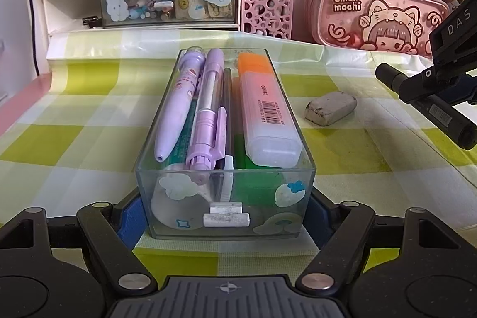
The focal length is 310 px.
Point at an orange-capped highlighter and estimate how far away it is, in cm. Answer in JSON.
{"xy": [273, 142], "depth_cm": 12.0}
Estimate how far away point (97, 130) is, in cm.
22.3
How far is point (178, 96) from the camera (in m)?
0.162
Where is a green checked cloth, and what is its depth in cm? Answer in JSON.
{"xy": [70, 152], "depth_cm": 19.7}
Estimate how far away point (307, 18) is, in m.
0.412
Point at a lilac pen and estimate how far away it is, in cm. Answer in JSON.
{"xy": [206, 150], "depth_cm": 12.0}
